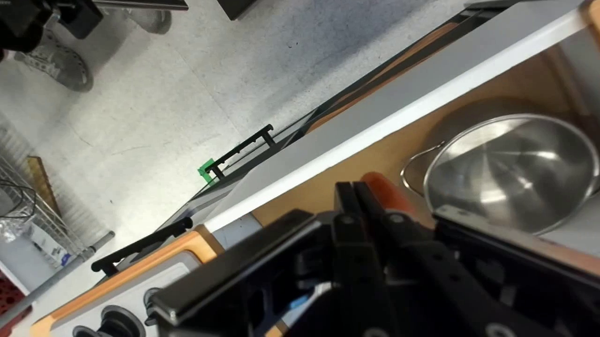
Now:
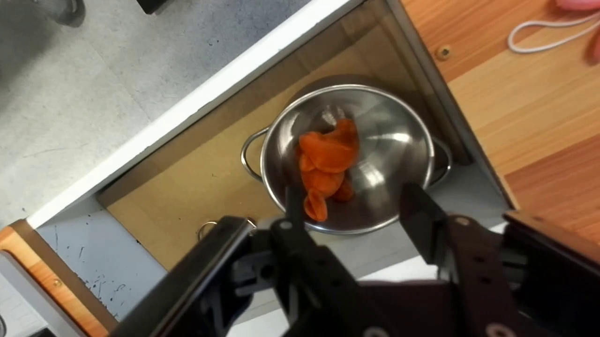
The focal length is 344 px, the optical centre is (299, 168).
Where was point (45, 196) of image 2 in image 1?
[130, 189]
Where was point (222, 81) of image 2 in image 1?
[409, 113]
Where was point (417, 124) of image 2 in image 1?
[586, 147]
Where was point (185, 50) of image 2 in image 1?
[265, 52]
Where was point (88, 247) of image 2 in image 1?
hidden
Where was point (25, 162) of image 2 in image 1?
[113, 158]
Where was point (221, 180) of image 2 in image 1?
hidden
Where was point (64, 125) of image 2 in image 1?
[149, 124]
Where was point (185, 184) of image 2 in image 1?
[325, 192]
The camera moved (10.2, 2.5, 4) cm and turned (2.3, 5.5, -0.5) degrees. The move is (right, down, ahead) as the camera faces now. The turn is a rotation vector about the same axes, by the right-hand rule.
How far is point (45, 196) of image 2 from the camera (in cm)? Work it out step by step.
In image 1: (130, 189)
Lens distortion: small
Corrected for the turn = (130, 189) rotated by (-2.3, -5.5, 0.5) degrees = (86, 203)
Shift in x = 86 − 45 = 41 px
Pixels from centre = 86 − 299 = -213 px
Depth = (focal length × move right − pixels from centre × move ahead) / shift = (344 × 10.2 − (-213) × 4) / 41 = (3508.8 − (-852)) / 41 = 4360.8 / 41 = 106.4 cm
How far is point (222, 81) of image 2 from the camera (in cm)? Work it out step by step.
In image 1: (409, 113)
Lens distortion: small
Corrected for the turn = (409, 113) rotated by (-2.3, -5.5, 0.5) degrees = (373, 129)
Shift in x = 373 − 222 = 151 px
Pixels from centre = 373 − 299 = 74 px
Depth = (focal length × move right − pixels from centre × move ahead) / shift = (344 × 10.2 − 74 × 4) / 151 = (3508.8 − 296) / 151 = 3212.8 / 151 = 21.3 cm
